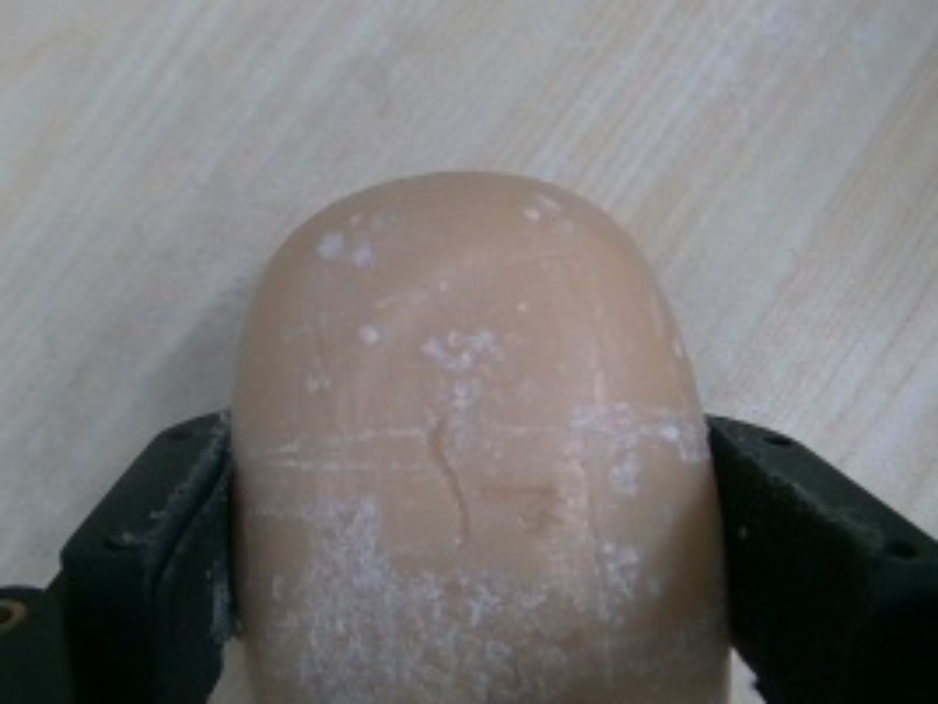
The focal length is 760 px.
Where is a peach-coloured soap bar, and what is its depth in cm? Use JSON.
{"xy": [481, 551], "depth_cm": 7.5}
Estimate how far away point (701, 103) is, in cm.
14.2
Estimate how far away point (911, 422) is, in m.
0.134
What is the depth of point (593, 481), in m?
0.078
